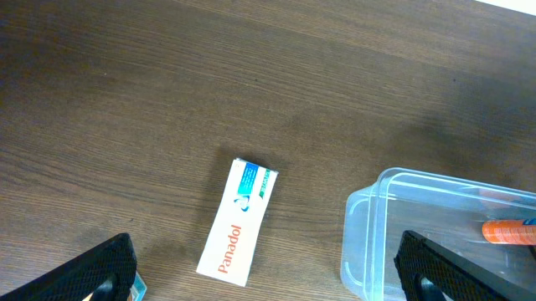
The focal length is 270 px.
**Which half of the photo, right or left, would you crop off to get rid of the orange bottle at (514, 232)?**
Right

**To measure how far the orange bottle at (514, 232) is from the gripper, holding the tape's zero end at the gripper, which way would the tape run as seen from the camera, left or right?**
Right

